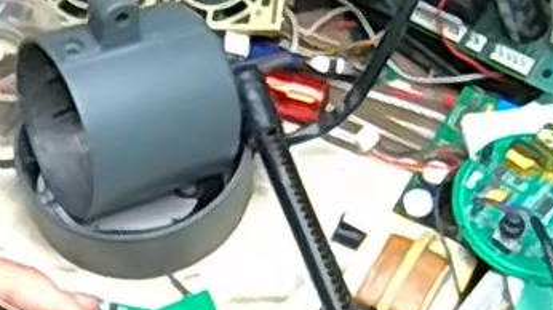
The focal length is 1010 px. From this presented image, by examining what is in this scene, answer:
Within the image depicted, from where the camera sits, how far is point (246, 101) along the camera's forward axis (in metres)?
0.449

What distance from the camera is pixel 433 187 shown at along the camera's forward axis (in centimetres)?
45.2

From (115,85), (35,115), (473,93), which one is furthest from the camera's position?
(473,93)

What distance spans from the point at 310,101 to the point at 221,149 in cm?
8.1

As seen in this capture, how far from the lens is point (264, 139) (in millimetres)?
447

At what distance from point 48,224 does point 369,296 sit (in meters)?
0.151

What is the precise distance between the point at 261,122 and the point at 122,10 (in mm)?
83

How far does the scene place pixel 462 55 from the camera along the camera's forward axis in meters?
0.500

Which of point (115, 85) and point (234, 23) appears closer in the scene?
point (115, 85)

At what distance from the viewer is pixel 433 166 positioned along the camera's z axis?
1.509 ft

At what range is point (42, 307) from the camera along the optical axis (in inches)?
11.25

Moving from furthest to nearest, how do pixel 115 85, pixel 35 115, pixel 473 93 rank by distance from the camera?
pixel 473 93
pixel 35 115
pixel 115 85

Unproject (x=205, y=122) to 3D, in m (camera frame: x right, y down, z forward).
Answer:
(-0.031, -0.014, 0.435)

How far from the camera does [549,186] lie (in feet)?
1.419

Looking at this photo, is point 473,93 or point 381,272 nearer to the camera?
point 381,272

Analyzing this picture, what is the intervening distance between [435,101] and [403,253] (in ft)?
0.406

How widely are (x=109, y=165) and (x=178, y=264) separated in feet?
0.239

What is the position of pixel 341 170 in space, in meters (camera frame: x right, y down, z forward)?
(0.032, 0.007, 0.495)

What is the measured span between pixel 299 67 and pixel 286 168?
8.6 centimetres

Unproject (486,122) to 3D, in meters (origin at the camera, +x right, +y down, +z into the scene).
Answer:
(0.094, -0.015, 0.453)

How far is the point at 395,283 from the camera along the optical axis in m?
0.425

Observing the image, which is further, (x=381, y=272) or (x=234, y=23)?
(x=234, y=23)

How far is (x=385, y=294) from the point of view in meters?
0.422
